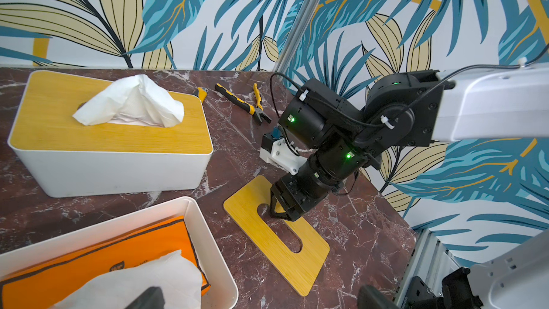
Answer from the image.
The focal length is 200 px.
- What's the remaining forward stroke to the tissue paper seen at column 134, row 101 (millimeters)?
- 199 millimeters
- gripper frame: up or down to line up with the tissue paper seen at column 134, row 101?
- up
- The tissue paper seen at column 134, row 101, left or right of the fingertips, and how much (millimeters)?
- 153 millimeters left
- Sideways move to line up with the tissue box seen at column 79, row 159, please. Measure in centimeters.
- 20.7 centimeters left
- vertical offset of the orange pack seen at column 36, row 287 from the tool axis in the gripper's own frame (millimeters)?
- 64 millimeters down
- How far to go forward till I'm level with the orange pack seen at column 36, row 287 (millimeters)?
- 51 millimeters
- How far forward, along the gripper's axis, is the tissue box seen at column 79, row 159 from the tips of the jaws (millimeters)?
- 155 millimeters
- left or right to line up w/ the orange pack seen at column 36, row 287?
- left
